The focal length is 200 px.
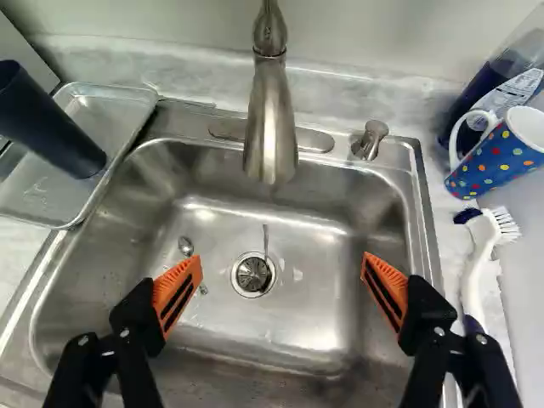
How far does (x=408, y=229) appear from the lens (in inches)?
13.80

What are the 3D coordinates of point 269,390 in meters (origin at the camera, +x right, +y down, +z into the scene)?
(-0.017, 0.318, 0.359)

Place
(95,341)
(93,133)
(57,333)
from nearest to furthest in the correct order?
(95,341) → (57,333) → (93,133)

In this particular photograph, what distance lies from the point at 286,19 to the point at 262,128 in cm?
29.7

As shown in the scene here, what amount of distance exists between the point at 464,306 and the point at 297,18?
0.511 m

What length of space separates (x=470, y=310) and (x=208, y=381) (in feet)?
1.431

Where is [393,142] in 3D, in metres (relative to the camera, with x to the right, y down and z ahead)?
(0.239, -0.148, 0.427)

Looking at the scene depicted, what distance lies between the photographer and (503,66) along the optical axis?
26.8 cm

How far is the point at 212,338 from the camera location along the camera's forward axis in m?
0.451

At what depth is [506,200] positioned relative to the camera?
32.2 cm

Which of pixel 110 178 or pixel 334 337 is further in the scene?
pixel 334 337

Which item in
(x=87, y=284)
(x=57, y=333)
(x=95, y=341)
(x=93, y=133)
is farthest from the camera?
(x=93, y=133)

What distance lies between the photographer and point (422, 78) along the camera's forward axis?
0.368m

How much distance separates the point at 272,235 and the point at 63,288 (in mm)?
408

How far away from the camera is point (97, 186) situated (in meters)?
0.328

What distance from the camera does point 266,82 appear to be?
172 millimetres

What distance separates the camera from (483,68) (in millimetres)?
284

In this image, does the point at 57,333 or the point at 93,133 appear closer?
the point at 57,333

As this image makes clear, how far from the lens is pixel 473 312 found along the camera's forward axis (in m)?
0.273

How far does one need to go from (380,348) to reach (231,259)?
36.8 centimetres

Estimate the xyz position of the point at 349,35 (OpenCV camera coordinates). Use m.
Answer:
(0.118, -0.297, 0.335)

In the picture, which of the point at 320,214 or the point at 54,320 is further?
the point at 320,214

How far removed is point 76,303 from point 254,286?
0.327m
